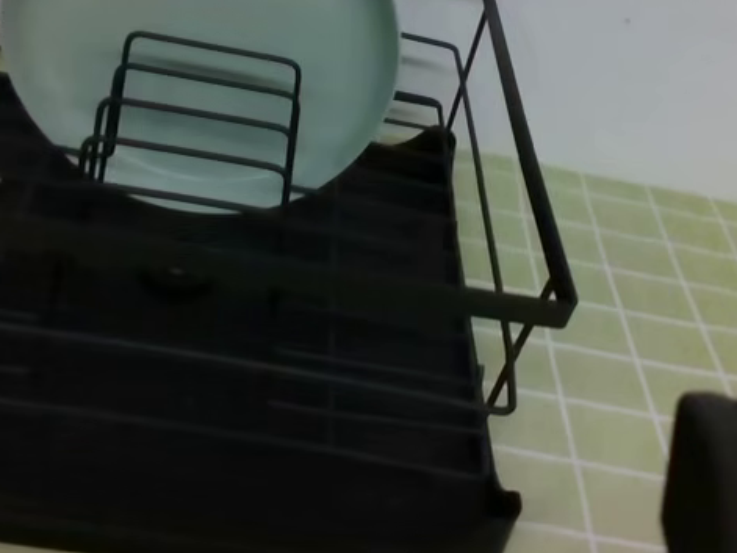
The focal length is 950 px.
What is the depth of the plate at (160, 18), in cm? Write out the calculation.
True size ≈ 20.7 cm
Edge pixels: (2, 0), (397, 47)
Size in pixels = √((397 − 2)² + (47 − 0)²) = 398 px
Depth = focal length × true size ÷ size in pixels = 950 × 20.7 ÷ 398 = 49.4 cm
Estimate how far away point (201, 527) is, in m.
0.386
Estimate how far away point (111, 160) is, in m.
0.532
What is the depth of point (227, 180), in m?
0.548
